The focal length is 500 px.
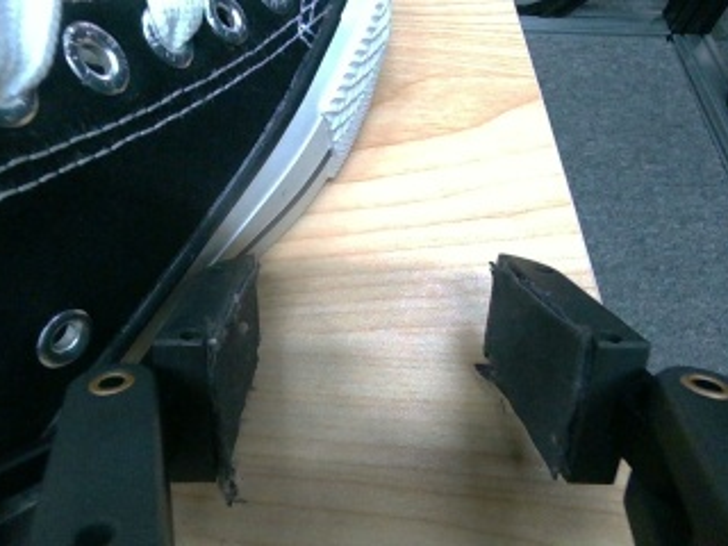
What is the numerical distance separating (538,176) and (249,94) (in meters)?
0.083

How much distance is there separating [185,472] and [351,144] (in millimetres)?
90

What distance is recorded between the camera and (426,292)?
0.117m

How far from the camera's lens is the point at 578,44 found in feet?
3.749

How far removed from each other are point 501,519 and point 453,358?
0.106 feet

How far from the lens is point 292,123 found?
0.100 m

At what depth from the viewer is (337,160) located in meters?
0.124

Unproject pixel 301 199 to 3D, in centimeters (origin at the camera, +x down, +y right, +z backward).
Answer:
(-1.7, -1.5, -11.6)

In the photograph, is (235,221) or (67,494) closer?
(67,494)

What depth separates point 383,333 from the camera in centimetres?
11.1

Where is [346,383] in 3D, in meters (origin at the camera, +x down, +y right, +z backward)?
(0.023, -0.004, -0.105)

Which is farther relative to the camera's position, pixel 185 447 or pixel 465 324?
pixel 465 324

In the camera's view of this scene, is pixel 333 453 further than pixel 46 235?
Yes

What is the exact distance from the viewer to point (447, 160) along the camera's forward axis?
0.139 metres

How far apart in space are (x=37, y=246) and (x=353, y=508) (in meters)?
0.070

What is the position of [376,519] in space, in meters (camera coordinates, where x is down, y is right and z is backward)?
(0.046, 0.002, -0.092)

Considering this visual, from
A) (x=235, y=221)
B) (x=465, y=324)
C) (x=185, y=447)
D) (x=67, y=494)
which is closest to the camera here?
(x=67, y=494)

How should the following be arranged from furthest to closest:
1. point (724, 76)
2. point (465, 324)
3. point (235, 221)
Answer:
point (724, 76)
point (465, 324)
point (235, 221)

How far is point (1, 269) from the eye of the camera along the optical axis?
53mm

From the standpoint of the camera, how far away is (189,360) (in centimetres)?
6.0

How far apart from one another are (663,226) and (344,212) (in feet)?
3.087

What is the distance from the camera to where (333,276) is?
0.118m

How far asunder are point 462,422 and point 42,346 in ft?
0.255
